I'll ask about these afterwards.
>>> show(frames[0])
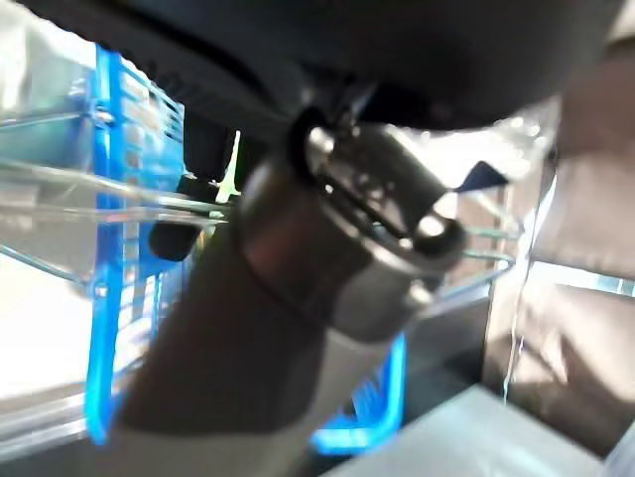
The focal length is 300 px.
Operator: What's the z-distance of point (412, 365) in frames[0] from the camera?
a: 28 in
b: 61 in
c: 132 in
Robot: a
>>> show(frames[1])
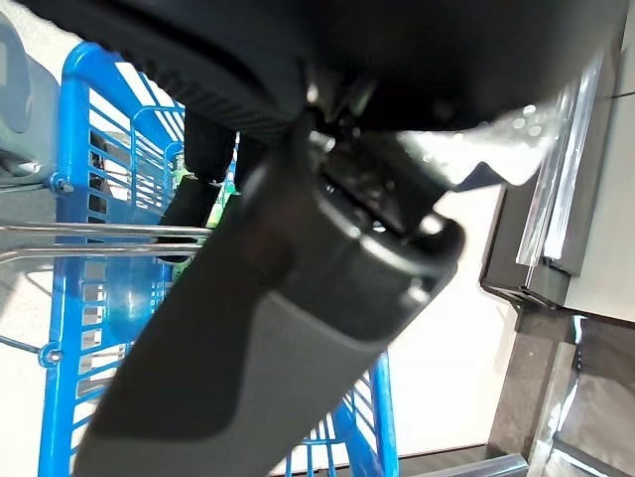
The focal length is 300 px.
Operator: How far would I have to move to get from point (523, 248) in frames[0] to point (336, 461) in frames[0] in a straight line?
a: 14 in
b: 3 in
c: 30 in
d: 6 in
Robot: c
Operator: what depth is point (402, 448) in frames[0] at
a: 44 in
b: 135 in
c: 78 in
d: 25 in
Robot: d
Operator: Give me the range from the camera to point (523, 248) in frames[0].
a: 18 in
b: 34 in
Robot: b
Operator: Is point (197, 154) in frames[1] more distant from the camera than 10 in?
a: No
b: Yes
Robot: a
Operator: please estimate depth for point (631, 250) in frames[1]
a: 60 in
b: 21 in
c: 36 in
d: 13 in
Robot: c
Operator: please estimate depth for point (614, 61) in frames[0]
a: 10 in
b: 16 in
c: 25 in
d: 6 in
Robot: c
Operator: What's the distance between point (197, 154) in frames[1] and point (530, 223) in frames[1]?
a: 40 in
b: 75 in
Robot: a
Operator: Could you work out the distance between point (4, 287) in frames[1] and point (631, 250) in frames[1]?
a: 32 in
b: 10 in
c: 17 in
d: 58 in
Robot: d
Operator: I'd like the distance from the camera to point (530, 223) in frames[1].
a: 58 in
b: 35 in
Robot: b
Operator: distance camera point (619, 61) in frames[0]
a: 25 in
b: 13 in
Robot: a
